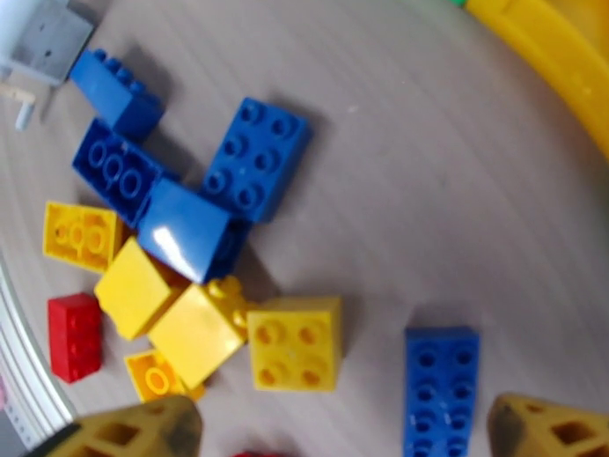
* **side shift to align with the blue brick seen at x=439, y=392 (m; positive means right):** +0.04
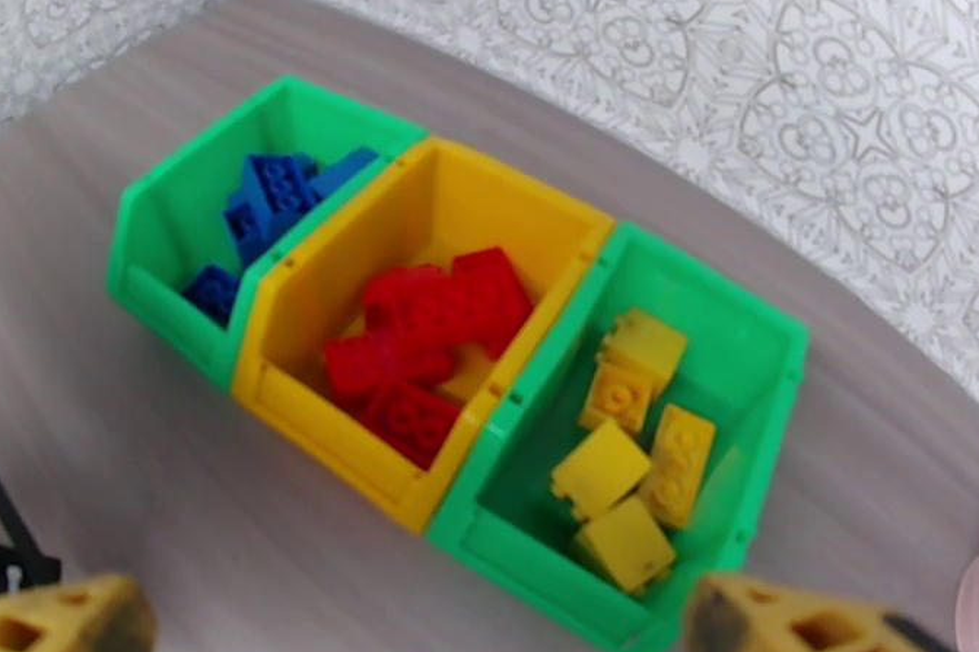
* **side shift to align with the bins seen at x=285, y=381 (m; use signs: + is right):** -0.07
